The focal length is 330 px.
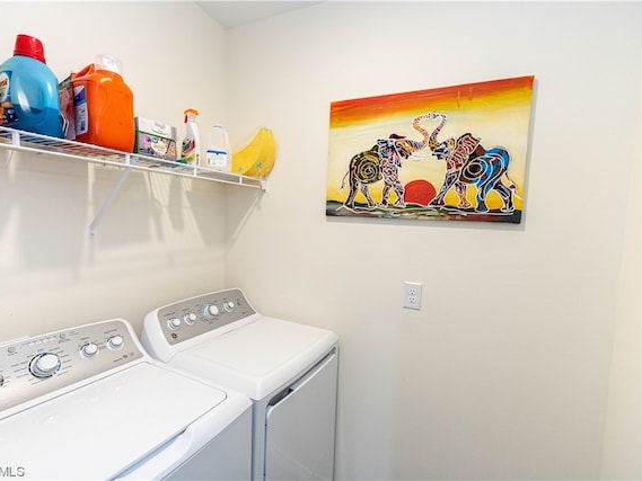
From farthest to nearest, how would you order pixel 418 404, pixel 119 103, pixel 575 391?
1. pixel 418 404
2. pixel 575 391
3. pixel 119 103

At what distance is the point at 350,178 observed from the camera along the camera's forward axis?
1494 millimetres

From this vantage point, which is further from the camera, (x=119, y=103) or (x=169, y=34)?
(x=169, y=34)

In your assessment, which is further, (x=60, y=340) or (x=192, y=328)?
(x=192, y=328)

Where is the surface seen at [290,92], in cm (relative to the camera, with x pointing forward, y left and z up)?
(163, 16, 75)

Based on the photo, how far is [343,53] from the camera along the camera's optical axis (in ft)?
4.94

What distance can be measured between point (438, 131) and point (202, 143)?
1.14 meters

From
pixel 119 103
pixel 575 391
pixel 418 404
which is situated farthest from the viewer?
pixel 418 404

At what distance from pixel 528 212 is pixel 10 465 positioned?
163cm

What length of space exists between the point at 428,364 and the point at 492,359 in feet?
0.83

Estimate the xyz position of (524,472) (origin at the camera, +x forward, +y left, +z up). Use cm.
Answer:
(130, -79, -91)

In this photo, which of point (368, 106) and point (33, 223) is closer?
point (33, 223)

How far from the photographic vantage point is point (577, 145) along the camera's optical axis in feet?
3.80

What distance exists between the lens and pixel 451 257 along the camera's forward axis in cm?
136

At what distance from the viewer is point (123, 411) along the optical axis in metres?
0.86

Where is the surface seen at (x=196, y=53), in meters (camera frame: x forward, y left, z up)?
(1.63, 0.63, 0.95)

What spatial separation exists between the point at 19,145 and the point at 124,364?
74 cm

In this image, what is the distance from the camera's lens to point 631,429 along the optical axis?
1.01 m

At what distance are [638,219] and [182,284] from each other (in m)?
1.83

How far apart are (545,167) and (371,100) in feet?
2.37

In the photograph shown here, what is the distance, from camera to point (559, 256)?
3.94ft

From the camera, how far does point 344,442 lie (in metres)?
1.61

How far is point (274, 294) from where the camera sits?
5.74 ft
